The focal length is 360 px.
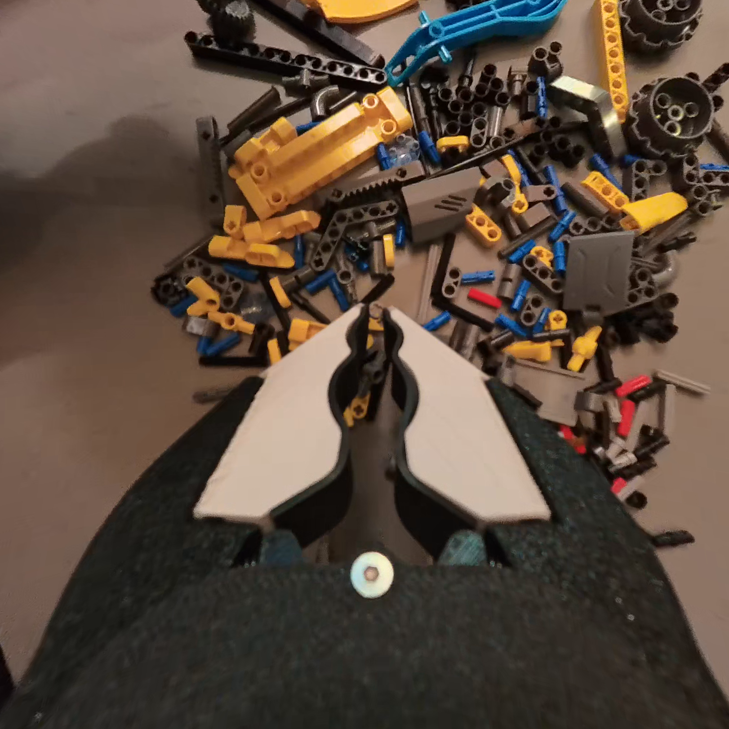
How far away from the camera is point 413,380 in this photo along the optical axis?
9.7 cm

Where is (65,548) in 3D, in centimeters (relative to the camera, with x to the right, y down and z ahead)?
(-13.6, 8.3, 17.7)

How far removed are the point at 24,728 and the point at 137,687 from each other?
0.045 ft

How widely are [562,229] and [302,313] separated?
0.429ft

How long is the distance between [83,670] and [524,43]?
0.874 ft

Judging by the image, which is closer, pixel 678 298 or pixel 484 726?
pixel 484 726

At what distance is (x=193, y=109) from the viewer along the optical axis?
0.182 meters

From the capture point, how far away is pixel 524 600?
0.165ft

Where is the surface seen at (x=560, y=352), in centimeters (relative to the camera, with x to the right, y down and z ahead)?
(9.3, -0.6, 16.7)

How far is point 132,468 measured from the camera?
0.582ft

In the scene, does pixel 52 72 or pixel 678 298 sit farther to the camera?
pixel 52 72

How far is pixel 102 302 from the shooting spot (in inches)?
7.13

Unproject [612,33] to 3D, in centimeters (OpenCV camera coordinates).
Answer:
(12.3, -16.4, 16.4)

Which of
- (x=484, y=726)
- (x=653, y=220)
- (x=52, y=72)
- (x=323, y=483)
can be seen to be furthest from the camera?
(x=52, y=72)

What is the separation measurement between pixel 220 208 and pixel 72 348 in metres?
0.098

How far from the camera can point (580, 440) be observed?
0.523 ft

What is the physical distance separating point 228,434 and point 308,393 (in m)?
0.021

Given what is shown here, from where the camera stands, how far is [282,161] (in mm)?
170

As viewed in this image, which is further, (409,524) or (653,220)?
(653,220)

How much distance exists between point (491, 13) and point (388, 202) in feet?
0.341

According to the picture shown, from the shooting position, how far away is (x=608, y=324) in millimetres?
164

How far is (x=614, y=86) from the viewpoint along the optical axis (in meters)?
0.166

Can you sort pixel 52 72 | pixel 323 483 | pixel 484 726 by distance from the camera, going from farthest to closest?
pixel 52 72 > pixel 323 483 > pixel 484 726
